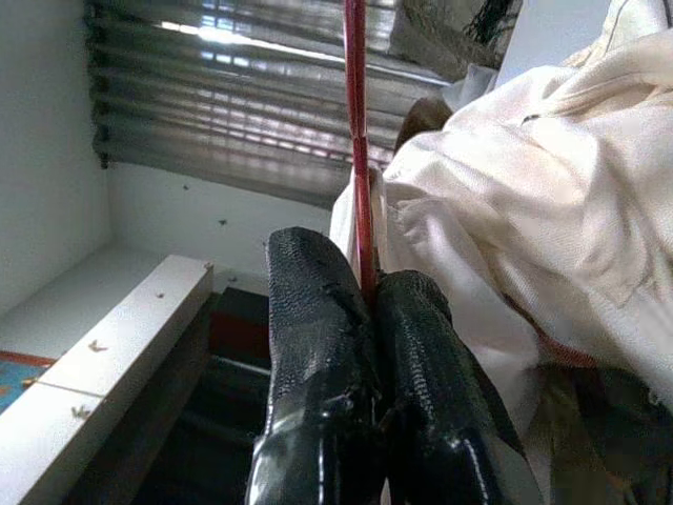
farther from lens, the surface at (x=351, y=358) or the surface at (x=460, y=29): The surface at (x=460, y=29).
distance from the surface at (x=434, y=177) to the surface at (x=460, y=29): 1.111 m.
the surface at (x=301, y=278) camera range: 0.074 m.
sensor-to-surface at (x=402, y=294) distance: 0.079 m.
distance camera to the surface at (x=434, y=177): 0.183 m.
the surface at (x=562, y=357)–the surface at (x=351, y=358) distance: 0.122 m.
